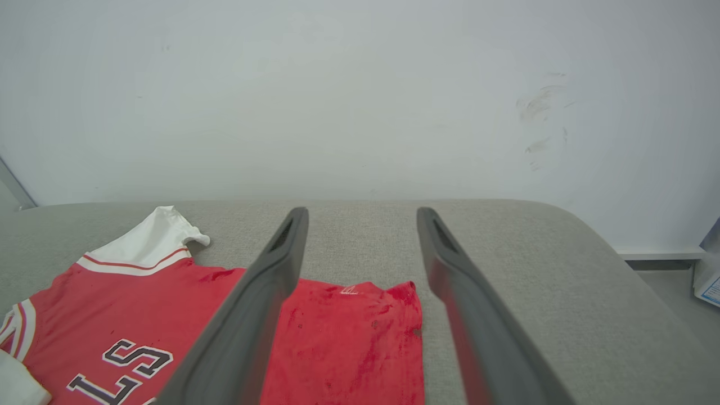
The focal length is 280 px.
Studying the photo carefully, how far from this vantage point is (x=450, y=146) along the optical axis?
58.2 centimetres

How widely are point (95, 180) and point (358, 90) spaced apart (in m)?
0.747

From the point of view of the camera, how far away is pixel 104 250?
0.362 m

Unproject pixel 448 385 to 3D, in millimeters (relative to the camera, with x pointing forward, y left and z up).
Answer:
(216, -71, -147)

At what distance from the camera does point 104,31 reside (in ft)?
1.722

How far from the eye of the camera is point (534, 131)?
551 millimetres

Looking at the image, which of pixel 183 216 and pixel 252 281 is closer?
pixel 252 281

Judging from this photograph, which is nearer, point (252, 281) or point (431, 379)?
point (252, 281)

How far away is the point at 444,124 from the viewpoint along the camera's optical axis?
56.0cm

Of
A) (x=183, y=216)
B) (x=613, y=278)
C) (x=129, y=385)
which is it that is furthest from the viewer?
(x=183, y=216)

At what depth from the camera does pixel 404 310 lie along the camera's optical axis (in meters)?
0.258

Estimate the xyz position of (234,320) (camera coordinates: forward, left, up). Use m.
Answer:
(0.065, 0.029, -0.029)

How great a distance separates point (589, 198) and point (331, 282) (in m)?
0.643

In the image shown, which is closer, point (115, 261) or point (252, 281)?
point (252, 281)

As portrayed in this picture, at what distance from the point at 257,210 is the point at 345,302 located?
256mm

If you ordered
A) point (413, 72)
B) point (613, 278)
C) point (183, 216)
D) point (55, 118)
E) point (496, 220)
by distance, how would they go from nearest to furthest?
1. point (613, 278)
2. point (496, 220)
3. point (183, 216)
4. point (413, 72)
5. point (55, 118)

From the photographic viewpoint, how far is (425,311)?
0.889ft

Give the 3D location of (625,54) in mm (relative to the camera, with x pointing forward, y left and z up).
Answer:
(467, -478, 261)

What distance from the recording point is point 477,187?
0.624 m

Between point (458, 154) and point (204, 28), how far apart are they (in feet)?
1.836

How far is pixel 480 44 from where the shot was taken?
48.4 centimetres

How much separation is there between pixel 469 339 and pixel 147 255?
0.425m

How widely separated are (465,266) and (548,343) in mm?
239
